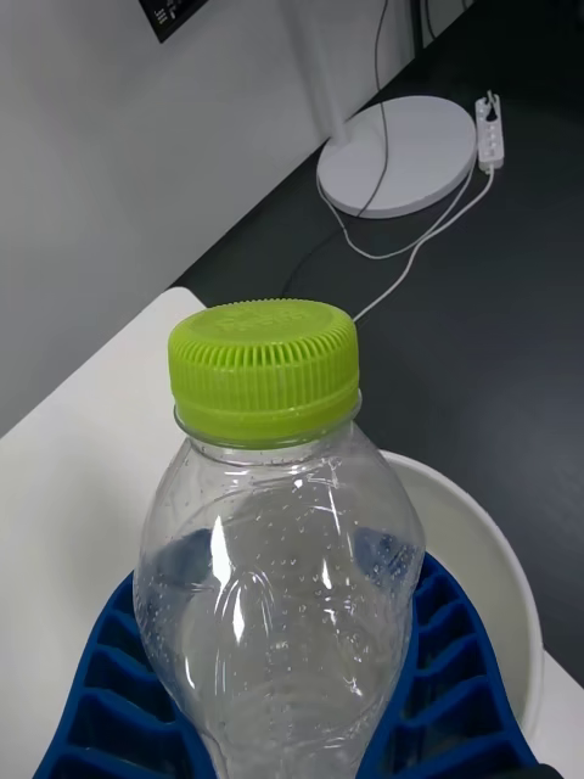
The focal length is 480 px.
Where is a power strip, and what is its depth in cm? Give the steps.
Position in the image: (489, 128)
Endpoints: (478, 132), (502, 131)
Apparent size = √((502 - 478)² + (132 - 131)²) = 24 px
Real size ≈ 7.6 cm
Depth = focal length × real size / apparent size = 480 × 7.6 / 24 = 152.0 cm
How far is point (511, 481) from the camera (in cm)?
113.3
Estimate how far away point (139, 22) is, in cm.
125.1
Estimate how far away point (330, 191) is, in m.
1.704
